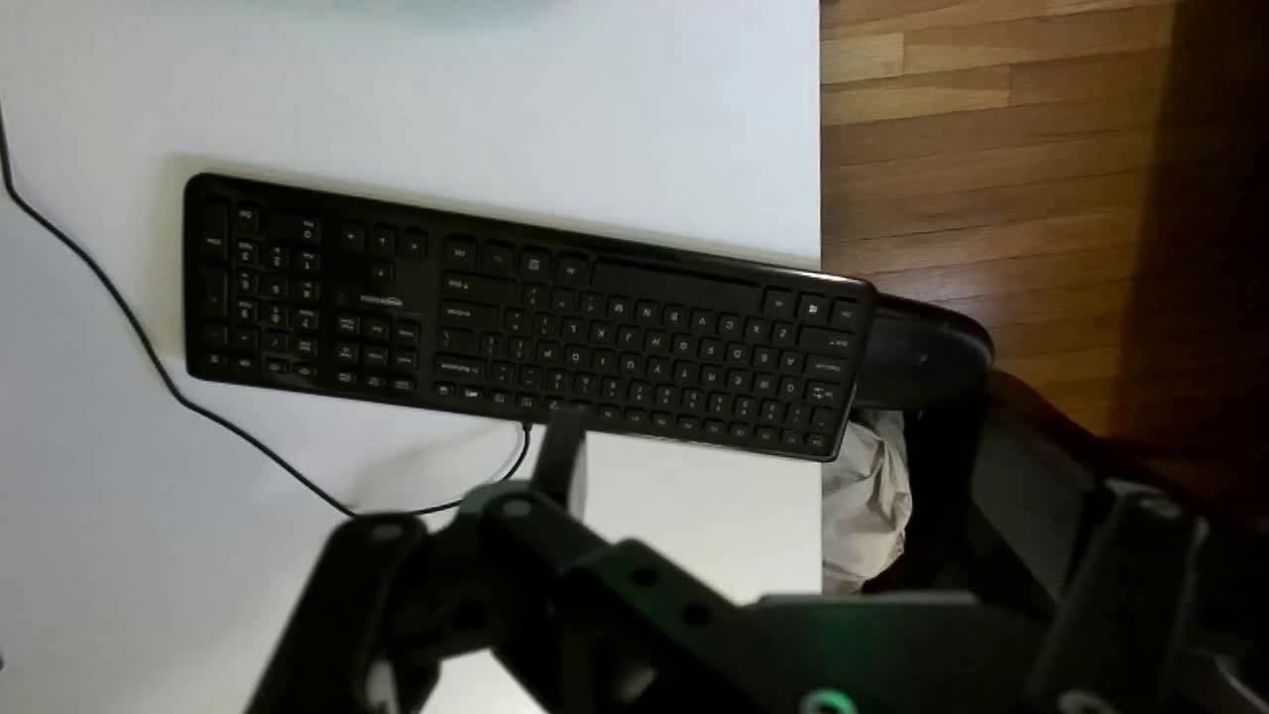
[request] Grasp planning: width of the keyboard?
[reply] 135 mm.
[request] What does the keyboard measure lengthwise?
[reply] 449 mm.
